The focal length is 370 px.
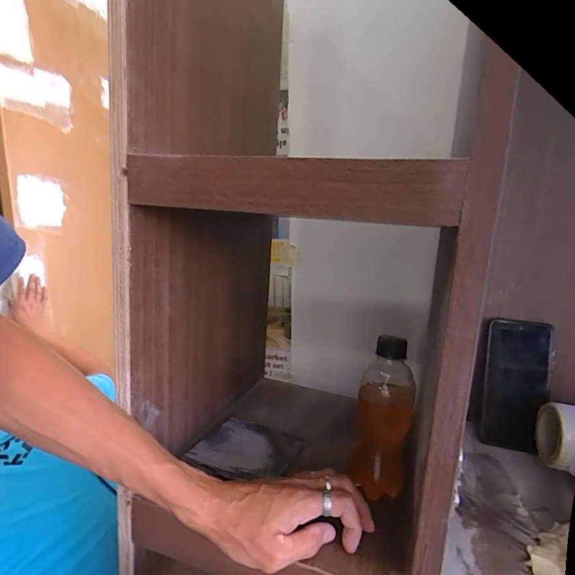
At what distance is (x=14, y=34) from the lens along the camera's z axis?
1.143 meters

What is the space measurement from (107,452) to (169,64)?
35.1 centimetres

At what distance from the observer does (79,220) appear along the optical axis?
130.4cm

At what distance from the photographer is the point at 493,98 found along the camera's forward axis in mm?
328

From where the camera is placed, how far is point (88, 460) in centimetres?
31.0

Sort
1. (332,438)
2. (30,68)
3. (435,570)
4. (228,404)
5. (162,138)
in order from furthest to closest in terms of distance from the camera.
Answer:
(30,68), (228,404), (332,438), (162,138), (435,570)

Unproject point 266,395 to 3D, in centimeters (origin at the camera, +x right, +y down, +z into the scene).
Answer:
(-3.5, 17.7, 60.8)

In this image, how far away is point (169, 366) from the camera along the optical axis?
40.3 centimetres

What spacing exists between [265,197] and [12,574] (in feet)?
3.094

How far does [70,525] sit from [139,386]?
2.138 ft

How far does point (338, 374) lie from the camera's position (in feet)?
2.278

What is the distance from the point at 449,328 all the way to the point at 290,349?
0.496 m

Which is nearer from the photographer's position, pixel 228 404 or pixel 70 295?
pixel 228 404

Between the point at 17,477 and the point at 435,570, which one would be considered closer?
the point at 435,570

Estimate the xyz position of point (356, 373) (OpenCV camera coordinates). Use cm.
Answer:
(12.6, 15.7, 68.1)

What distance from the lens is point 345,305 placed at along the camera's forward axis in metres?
0.685

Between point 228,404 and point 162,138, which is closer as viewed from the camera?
point 162,138

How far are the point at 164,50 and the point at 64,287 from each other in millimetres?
1197

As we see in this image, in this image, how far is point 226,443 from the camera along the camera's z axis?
1.501 ft

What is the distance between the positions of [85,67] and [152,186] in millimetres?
1396

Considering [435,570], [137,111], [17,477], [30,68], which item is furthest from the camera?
[30,68]

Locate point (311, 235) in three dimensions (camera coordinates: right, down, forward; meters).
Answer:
(0.043, -0.090, 0.646)

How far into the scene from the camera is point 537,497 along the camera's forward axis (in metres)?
0.402
